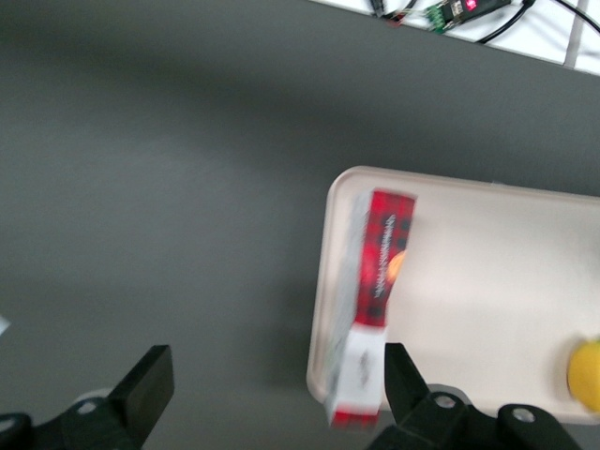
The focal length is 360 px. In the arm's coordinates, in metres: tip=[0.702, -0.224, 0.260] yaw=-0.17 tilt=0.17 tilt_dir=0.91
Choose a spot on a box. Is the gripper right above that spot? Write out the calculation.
Box: pixel (374, 282)
Going straight down, the gripper lands at: (273, 272)
Offset right in the image ≈ 0.087 m
Offset up in the image ≈ 0.004 m
Image right, in the arm's axes = (cos(yaw), sin(yaw)) = (cos(-0.17), sin(-0.17)) = (0.986, -0.169)
Image up, in the arm's axes = (-sin(yaw), cos(yaw)) = (0.169, 0.986)
Move = offset right × image right + offset up × image up = 0.087 × (0.986, -0.169) + 0.004 × (0.169, 0.986) = (0.086, -0.011) m
Target = tip + move = (0.702, -0.224) + (0.086, -0.011) = (0.788, -0.235) m
Length of the move = √(0.086² + (-0.011)²) = 0.087 m
Lined up (within 0.02 m)? 0.087 ≥ 0.02, so no
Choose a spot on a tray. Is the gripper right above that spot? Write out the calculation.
Tray: pixel (487, 272)
Going straight down, the gripper lands at: (273, 272)
Offset right in the image ≈ 0.254 m
Offset up in the image ≈ -0.006 m
Image right, in the arm's axes = (cos(yaw), sin(yaw)) = (cos(-0.17), sin(-0.17)) = (0.986, -0.169)
Image up, in the arm's axes = (-sin(yaw), cos(yaw)) = (0.169, 0.986)
Move = offset right × image right + offset up × image up = 0.254 × (0.986, -0.169) + (-0.006) × (0.169, 0.986) = (0.249, -0.049) m
Target = tip + move = (0.702, -0.224) + (0.249, -0.049) = (0.951, -0.273) m
Length of the move = √(0.249² + (-0.049)²) = 0.254 m
Lined up (within 0.02 m)? 0.254 ≥ 0.02, so no
